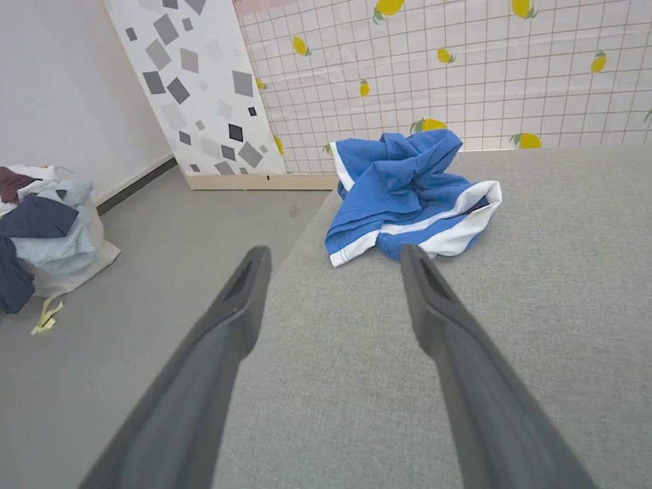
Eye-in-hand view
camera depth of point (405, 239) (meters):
0.34
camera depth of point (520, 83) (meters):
0.83
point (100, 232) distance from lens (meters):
1.20
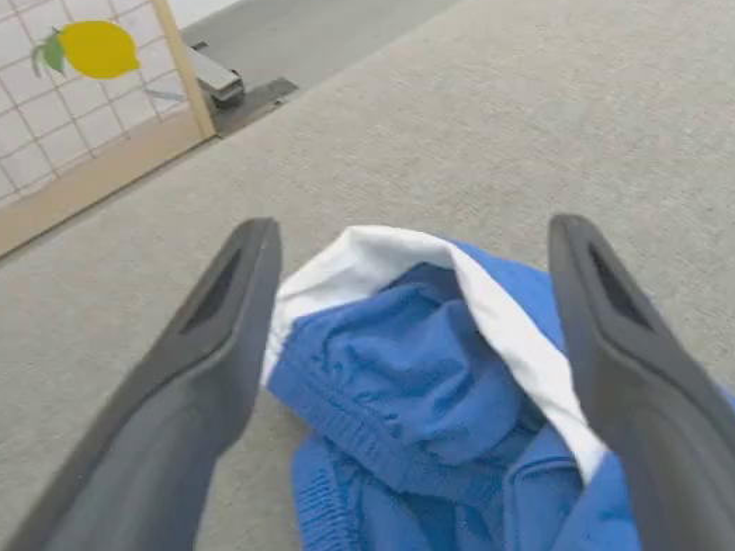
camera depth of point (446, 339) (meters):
0.22
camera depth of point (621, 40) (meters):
0.44
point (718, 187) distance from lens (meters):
0.35
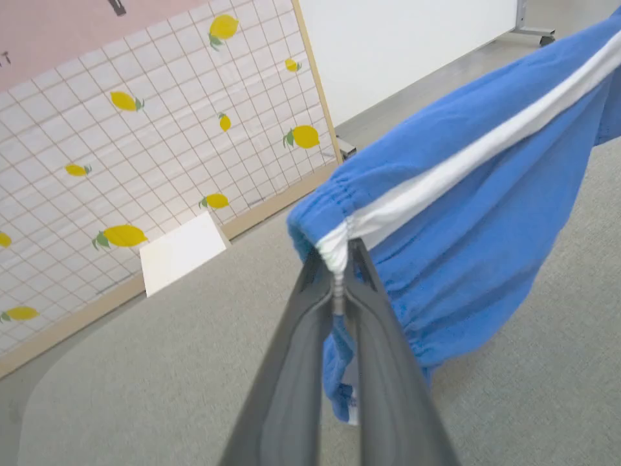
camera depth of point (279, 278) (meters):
0.41
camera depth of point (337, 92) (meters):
1.16
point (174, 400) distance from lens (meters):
0.34
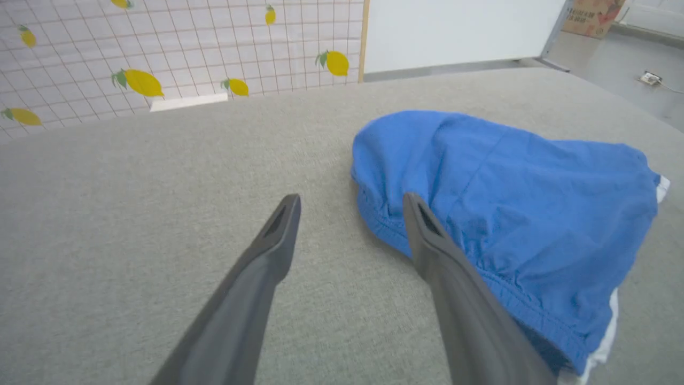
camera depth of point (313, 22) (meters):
0.78
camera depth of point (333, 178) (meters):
0.26
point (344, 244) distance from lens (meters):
0.21
